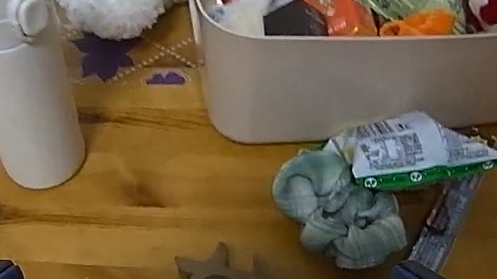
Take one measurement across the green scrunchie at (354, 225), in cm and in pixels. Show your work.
Physical size ≈ 8.8 cm
Opposite edges: (280, 169), (392, 253)
Size in the image = √((392 - 280)² + (253 - 169)²) = 140 px
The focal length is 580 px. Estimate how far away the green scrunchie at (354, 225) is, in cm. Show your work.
Distance from the camera = focal length × physical size / size in the image = 580 × 8.8 / 140 = 36.5 cm
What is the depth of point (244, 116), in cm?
39.3
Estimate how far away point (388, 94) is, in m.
0.37
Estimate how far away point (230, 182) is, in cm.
40.4
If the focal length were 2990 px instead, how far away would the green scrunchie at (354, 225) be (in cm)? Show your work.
Distance from the camera = focal length × physical size / size in the image = 2990 × 8.8 / 140 = 187.9 cm
